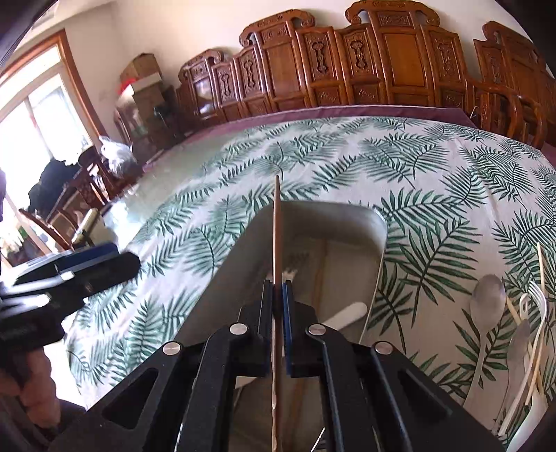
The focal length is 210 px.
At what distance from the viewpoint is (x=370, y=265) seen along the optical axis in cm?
18.6

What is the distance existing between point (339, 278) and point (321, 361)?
0.13 metres

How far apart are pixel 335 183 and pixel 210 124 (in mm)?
1567

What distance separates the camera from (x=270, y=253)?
0.22 metres

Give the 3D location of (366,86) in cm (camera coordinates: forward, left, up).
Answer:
(84.0, -46.6, 77.1)

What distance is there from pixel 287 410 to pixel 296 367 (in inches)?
3.95

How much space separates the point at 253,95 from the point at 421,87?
1020mm

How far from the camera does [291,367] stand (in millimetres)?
66

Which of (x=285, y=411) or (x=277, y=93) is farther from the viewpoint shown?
(x=277, y=93)

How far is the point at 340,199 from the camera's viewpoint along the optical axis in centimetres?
26.8

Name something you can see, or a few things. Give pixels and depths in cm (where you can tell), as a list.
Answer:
- grey tray (226, 264): 17.5 cm
- white plastic fork (537, 299)
- wooden chopstick (277, 223)
- metal spoon (487, 299)

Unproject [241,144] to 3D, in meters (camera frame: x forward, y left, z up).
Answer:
(0.540, 0.095, 0.244)

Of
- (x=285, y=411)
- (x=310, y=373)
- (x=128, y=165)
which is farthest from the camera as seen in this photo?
(x=128, y=165)

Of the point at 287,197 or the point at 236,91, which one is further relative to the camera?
the point at 236,91

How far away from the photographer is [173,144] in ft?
4.90

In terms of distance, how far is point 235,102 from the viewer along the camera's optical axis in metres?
1.27

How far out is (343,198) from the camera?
268 millimetres

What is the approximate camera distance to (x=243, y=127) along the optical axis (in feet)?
3.66
